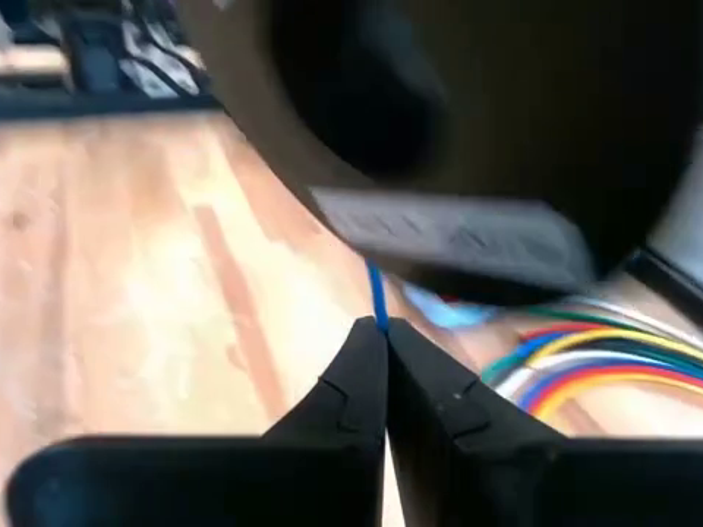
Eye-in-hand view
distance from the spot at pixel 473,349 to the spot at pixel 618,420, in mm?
Roughly 90 mm.
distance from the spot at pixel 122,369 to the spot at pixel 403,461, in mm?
Roughly 216 mm.
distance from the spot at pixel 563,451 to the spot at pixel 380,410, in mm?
Roughly 31 mm.
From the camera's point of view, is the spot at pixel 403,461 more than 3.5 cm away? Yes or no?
Yes.
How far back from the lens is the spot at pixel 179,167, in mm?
The depth is 401 mm.
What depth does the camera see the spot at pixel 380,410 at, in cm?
7 cm or so.
